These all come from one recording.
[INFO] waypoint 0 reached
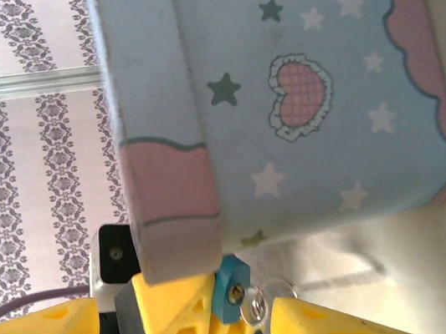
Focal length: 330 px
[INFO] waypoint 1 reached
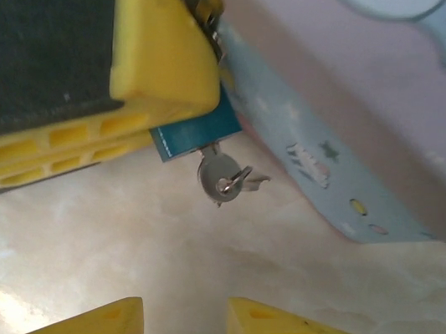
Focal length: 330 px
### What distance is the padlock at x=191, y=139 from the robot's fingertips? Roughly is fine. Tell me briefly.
0.05 meters, roughly.

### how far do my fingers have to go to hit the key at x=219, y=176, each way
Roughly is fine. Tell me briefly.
The key at x=219, y=176 is 0.01 meters right, 0.04 meters up and 0.01 meters forward.

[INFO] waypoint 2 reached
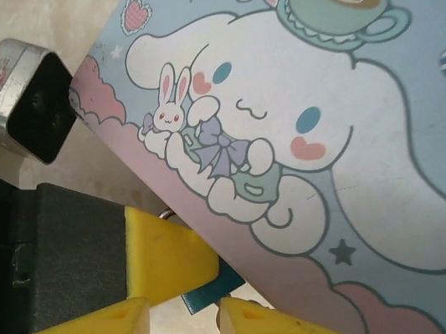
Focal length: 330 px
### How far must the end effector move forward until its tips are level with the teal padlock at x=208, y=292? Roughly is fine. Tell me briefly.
Around 0.03 meters to go.

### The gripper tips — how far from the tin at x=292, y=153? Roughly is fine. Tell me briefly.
Close to 0.05 meters.

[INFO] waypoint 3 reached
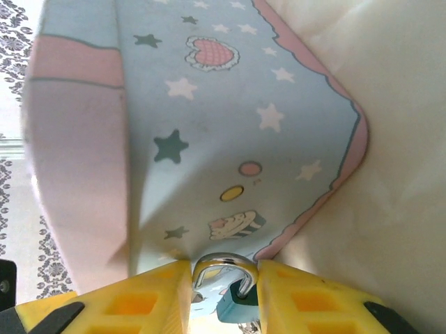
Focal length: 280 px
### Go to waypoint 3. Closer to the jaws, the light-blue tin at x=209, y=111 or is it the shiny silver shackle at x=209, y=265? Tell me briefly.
It would be the shiny silver shackle.

